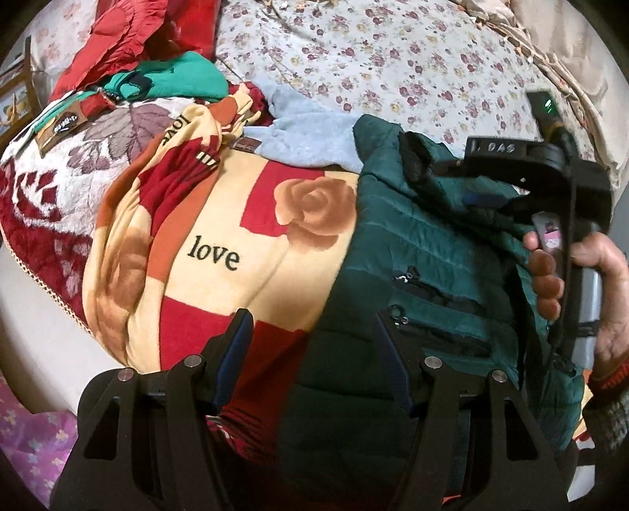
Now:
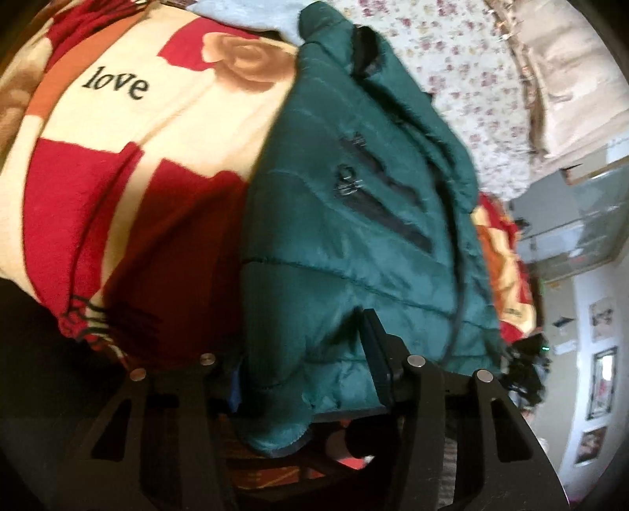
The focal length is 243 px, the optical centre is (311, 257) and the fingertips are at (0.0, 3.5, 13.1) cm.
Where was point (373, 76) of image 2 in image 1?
[429, 190]
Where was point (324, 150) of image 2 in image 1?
[376, 297]
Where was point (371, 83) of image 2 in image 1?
[427, 198]
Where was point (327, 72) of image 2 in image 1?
[382, 207]
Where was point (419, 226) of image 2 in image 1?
[477, 335]
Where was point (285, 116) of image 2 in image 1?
[341, 276]
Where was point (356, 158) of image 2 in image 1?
[409, 292]
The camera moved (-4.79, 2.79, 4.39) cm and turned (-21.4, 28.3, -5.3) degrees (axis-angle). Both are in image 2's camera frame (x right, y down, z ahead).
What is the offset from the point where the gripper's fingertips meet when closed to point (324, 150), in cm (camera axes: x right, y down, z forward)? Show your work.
Match in image 1: (376, 297)
Lens distortion: small
With the camera's turn undone = (376, 297) rotated by (21.4, -28.3, 5.3) degrees = (253, 203)
Shift in x = 253 - 324 = -71 px
Pixels from centre = 253 - 311 = -58 px
Depth = (focal length · move right - pixels from centre · move ahead) / shift = (243 · (-4.79) - (-58) · 4.39) / (-71) = (-1163.97 - (-254.62)) / (-71) = -909.35 / (-71) = 12.8 cm
Right of the camera ≈ 0.7 cm
Down from the camera ≈ -6.0 cm
From the fingertips = (right, down, depth) - fingertips = (0.7, -6.0, 12.8) - (0.0, 3.5, 13.1) = (0.7, -9.5, -0.3) cm
Is that point where the fingertips would close? no
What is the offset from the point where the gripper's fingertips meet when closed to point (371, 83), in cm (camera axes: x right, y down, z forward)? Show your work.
Match in image 1: (427, 198)
Lens distortion: noticeable, but triangulation still works here
With the camera's turn undone = (427, 198) rotated by (21.4, -28.3, 5.3) degrees = (315, 106)
Shift in x = 315 - 371 = -56 px
Pixels from centre = 315 - 311 = 4 px
Depth = (focal length · move right - pixels from centre · move ahead) / shift = (243 · (-4.79) - 4 · 4.39) / (-56) = (-1163.97 - 17.56) / (-56) = -1181.53 / (-56) = 21.1 cm
Right of the camera ≈ 6.6 cm
Down from the camera ≈ -19.2 cm
From the fingertips = (right, down, depth) - fingertips = (6.6, -19.2, 21.1) - (0.0, 3.5, 13.1) = (6.6, -22.7, 8.0) cm
Is that point where the fingertips would close? no
